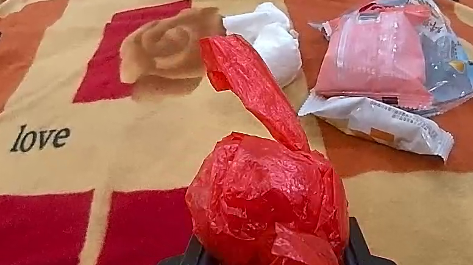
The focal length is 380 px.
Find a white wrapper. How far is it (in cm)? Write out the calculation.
Position in the image: (378, 123)
Opposite edges: (372, 140), (384, 103)
Size in pixels = sqrt((384 - 372)**2 + (140 - 103)**2) = 39 px
Real size ~ 2.2 cm
Distance from the camera = focal length * real size / size in pixels = 380 * 2.2 / 39 = 21.4 cm
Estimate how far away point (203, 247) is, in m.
0.097
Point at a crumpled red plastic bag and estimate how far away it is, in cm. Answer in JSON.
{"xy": [276, 227], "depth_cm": 9.0}
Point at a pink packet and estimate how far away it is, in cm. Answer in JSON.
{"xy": [370, 55], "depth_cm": 21.0}
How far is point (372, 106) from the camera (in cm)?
20.3
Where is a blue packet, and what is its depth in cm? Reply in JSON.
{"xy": [456, 61], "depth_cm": 22.1}
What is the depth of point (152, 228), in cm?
17.7
